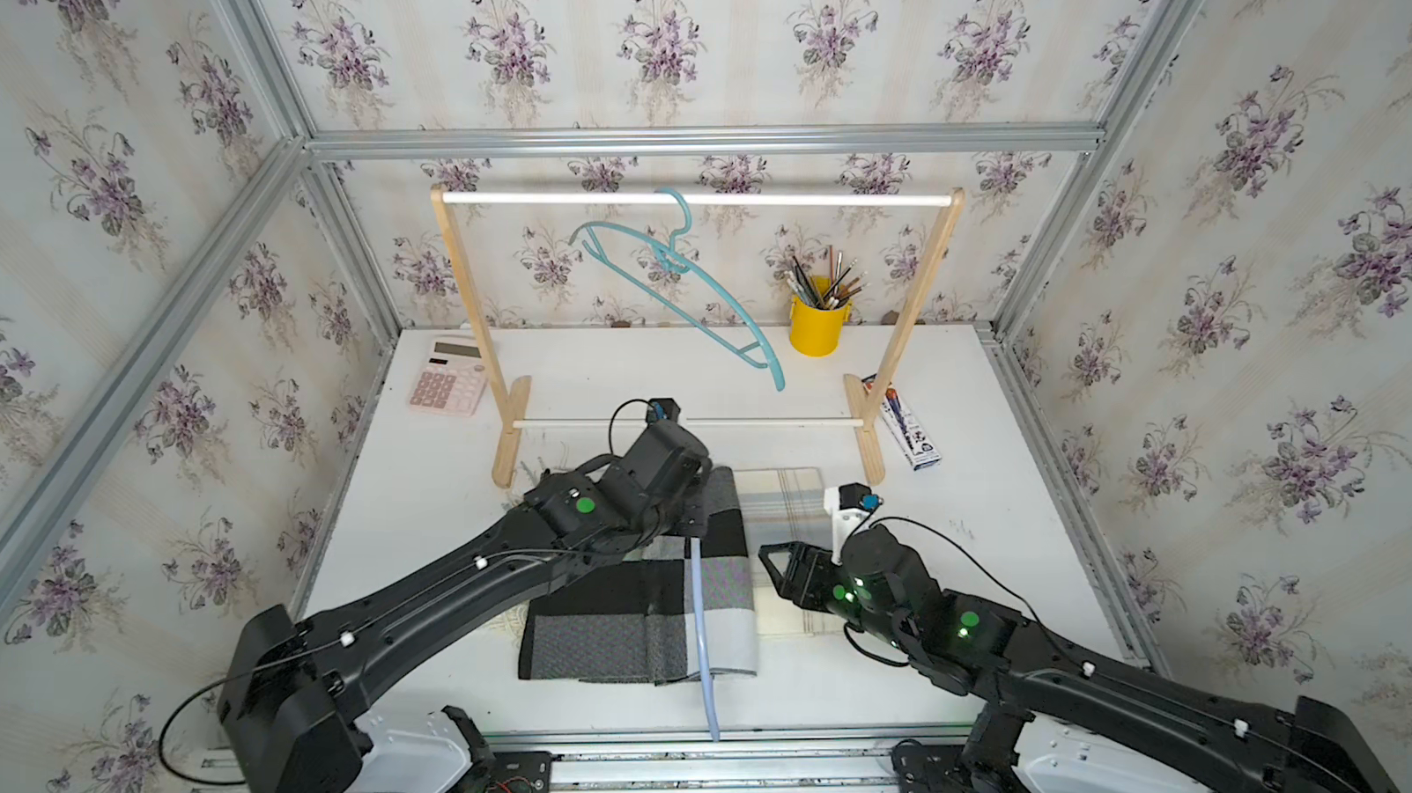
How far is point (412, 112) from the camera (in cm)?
95.7
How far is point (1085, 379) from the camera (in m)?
1.065
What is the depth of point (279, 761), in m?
0.392
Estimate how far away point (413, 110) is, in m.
0.955
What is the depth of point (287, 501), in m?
0.958
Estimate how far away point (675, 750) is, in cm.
78.6
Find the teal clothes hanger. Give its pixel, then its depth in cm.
(743, 354), 82.1 cm
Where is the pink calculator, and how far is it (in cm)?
(449, 378), 112.9 cm
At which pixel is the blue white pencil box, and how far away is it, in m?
(920, 450), 1.045 m
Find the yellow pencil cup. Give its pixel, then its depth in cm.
(816, 332), 116.7 cm
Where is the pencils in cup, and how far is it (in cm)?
(841, 284), 114.1 cm
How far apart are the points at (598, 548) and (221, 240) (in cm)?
63.8
